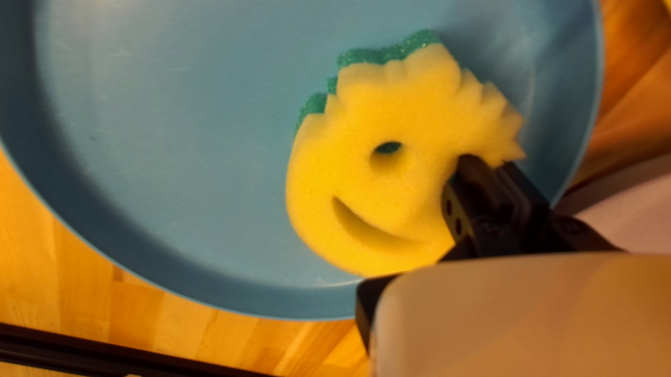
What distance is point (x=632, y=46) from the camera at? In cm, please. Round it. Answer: Point (x=632, y=46) is at a depth of 16 centimetres.
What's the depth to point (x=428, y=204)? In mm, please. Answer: The estimated depth of point (x=428, y=204) from the camera is 156 millimetres.
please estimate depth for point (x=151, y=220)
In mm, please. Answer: The distance from the camera to point (x=151, y=220) is 215 millimetres.
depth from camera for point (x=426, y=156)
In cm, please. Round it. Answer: From the lens, point (x=426, y=156) is about 15 centimetres away.
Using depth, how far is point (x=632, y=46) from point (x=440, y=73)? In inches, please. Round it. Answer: The direct distance between point (x=632, y=46) and point (x=440, y=73) works out to 4 inches.
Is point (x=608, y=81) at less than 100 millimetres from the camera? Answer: No
